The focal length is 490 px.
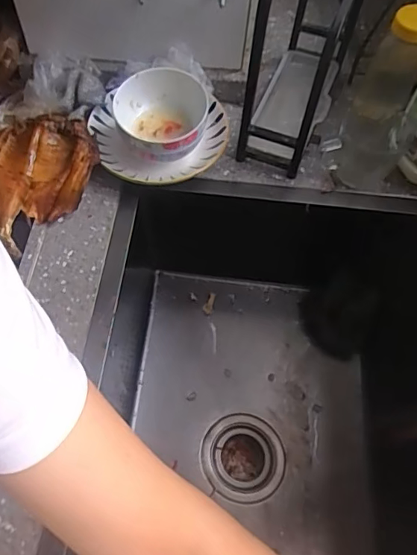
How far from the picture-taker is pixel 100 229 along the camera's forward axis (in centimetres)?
58.9

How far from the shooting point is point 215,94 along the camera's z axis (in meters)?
0.67

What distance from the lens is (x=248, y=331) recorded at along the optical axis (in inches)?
30.31

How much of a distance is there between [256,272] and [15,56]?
18.72 inches

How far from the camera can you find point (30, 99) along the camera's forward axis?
0.63m

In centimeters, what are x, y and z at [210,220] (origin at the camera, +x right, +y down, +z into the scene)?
(0.2, -8.1, 67.5)

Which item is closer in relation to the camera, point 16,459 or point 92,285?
point 16,459

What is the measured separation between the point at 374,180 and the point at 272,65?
0.826ft

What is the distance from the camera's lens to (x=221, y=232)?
697 millimetres

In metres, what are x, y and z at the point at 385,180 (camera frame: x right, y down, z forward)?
(0.221, -0.124, 0.635)

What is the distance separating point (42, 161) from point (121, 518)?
0.48m

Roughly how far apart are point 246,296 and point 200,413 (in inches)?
7.58

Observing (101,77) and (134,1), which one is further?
(101,77)

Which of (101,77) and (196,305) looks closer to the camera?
(101,77)

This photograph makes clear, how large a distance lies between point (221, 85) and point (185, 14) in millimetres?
106

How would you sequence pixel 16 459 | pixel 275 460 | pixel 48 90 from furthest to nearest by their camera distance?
pixel 275 460 → pixel 48 90 → pixel 16 459

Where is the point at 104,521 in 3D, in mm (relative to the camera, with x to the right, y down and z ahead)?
(-49, 113, 233)

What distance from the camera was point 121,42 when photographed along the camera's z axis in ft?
2.11

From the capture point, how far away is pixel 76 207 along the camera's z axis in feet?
1.92

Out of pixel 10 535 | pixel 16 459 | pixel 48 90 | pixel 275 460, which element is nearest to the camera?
pixel 16 459

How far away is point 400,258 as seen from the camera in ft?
2.21

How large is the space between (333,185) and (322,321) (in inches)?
8.36

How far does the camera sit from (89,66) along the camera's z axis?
0.65 meters
